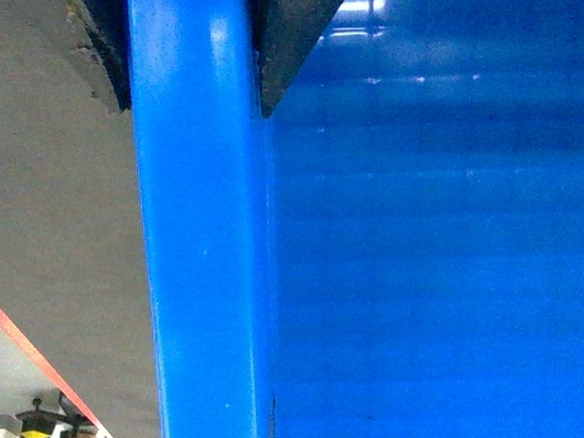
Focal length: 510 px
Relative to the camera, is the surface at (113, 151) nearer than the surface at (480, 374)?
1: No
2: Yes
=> 1
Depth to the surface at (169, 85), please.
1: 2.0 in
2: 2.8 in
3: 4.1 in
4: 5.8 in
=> 2
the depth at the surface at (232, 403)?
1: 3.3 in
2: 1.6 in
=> 1
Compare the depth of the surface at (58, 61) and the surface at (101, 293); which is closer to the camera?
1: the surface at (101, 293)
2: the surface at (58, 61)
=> 2
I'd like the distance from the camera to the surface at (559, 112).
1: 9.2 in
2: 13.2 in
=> 1
